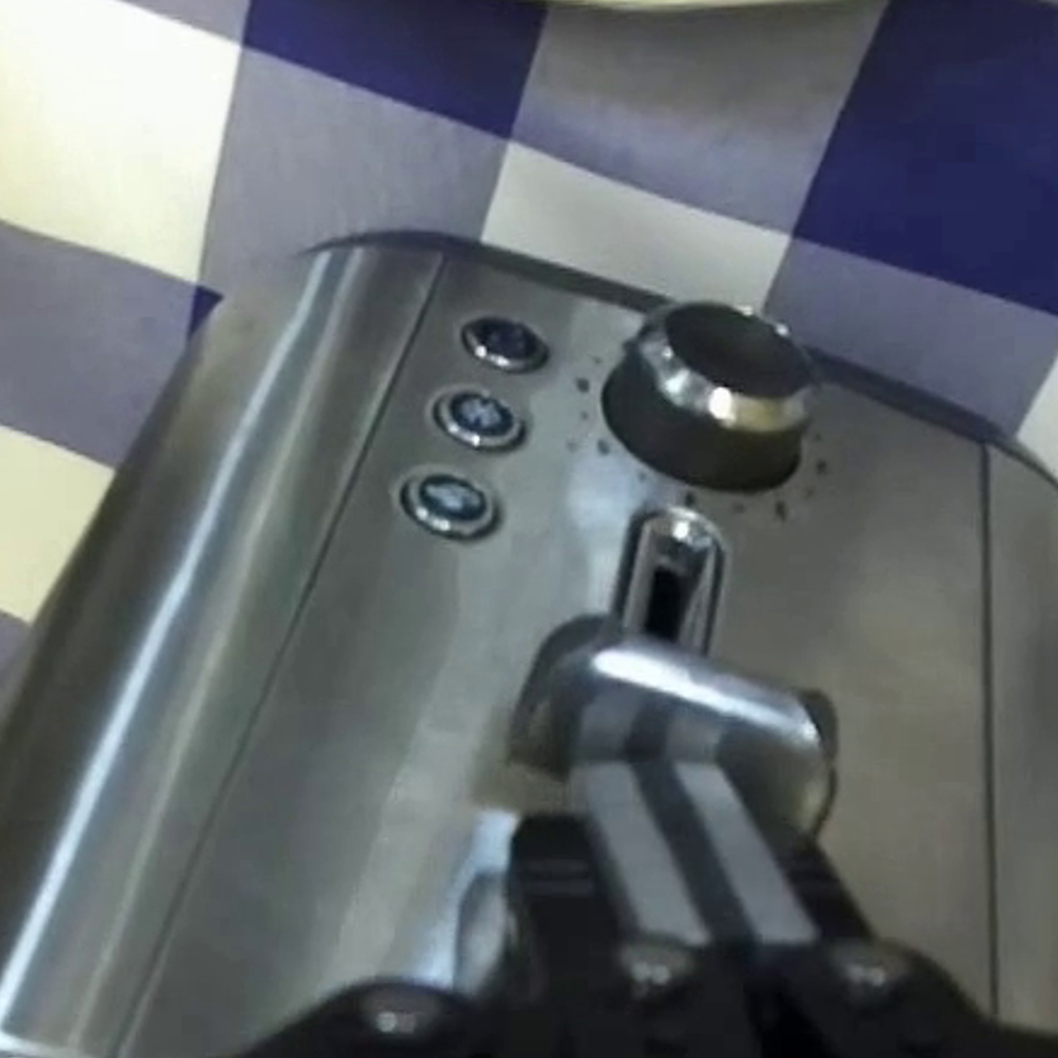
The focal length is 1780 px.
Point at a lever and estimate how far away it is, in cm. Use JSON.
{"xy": [705, 676], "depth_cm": 18.5}
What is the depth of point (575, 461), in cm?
23.1
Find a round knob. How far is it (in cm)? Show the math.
Position in the image: (710, 393)
Endpoints: (619, 365), (805, 427)
Size in pixels = √((805 − 619)² + (427 − 365)²) = 196 px
Actual size ≈ 2.5 cm
Distance = focal length × actual size / size in pixels = 1780 × 2.5 / 196 = 22.7 cm
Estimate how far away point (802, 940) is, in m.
0.136
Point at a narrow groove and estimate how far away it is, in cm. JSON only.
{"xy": [671, 579], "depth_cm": 21.6}
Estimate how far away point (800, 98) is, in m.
0.260
